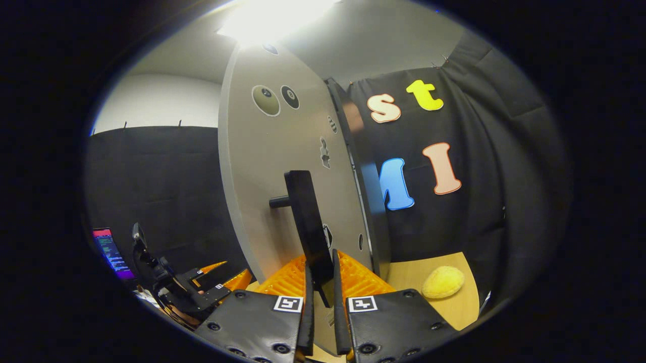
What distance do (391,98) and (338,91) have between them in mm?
592

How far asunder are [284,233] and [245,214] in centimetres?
3.9

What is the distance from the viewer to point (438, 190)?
2.255 ft

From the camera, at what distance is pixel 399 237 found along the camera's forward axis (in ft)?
2.579

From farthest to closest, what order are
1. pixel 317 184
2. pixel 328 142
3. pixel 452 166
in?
pixel 452 166, pixel 328 142, pixel 317 184

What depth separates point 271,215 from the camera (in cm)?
10.9

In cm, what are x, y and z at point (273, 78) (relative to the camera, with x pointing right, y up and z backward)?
(-6.0, 14.5, -14.6)

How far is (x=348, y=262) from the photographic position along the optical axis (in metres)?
0.109

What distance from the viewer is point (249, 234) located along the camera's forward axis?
0.287 feet

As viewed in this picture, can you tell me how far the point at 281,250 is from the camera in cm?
10.7

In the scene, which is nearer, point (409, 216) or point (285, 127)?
point (285, 127)

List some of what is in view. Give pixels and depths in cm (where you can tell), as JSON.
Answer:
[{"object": "wooden table", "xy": [454, 310]}, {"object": "door", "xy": [272, 166], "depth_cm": 12.3}, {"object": "black bar handle", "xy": [305, 217], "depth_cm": 10.1}, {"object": "lit screen", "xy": [108, 252]}]

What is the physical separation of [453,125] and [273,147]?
38.23 inches

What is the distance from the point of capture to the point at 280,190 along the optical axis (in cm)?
12.5

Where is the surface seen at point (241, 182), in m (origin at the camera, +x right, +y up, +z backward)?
(-0.052, 0.002, -0.092)

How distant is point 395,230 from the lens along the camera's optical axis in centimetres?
79.5

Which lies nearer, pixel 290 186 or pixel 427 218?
pixel 290 186

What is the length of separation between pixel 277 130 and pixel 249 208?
87 mm
